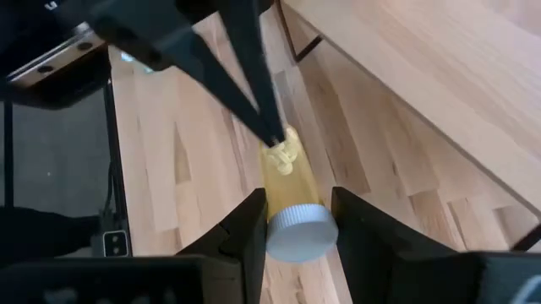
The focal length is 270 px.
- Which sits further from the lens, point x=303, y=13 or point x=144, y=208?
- point x=144, y=208
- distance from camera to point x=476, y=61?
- approx. 24.9 centimeters
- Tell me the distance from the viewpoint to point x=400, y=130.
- approx. 39.4 centimeters
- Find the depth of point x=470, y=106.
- approx. 24.3 centimeters
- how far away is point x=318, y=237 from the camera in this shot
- approx. 9.4 centimeters
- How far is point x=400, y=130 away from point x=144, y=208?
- approx. 43.1 centimeters
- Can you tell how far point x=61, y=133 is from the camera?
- approx. 54.4 centimeters
